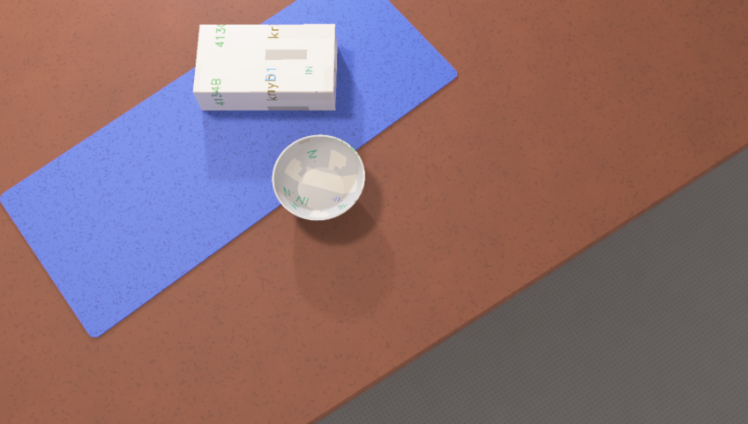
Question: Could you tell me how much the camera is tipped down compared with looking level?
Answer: 69°

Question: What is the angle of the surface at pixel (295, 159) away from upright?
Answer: 35°

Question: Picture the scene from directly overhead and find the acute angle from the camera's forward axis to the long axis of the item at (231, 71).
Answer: 88°

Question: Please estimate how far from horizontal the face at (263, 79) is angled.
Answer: 0°

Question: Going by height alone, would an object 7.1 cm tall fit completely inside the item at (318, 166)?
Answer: Nope

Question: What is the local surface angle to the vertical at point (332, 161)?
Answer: 41°

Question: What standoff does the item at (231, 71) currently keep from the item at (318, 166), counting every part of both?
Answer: 5.0 cm

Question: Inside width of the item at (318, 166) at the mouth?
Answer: 9.6 cm

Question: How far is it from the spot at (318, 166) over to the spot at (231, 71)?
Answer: 14.6 cm

